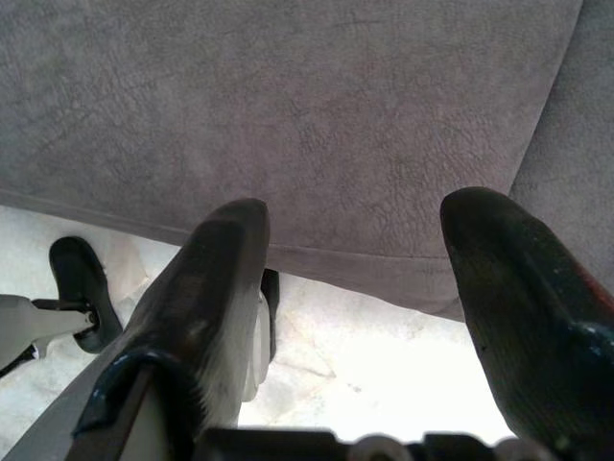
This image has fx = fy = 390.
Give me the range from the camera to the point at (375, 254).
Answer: 26.8 cm or so.
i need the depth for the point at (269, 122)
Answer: About 21.5 cm from the camera.
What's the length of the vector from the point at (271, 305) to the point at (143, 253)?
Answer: Just about 22.8 cm.
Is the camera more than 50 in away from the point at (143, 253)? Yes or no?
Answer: No
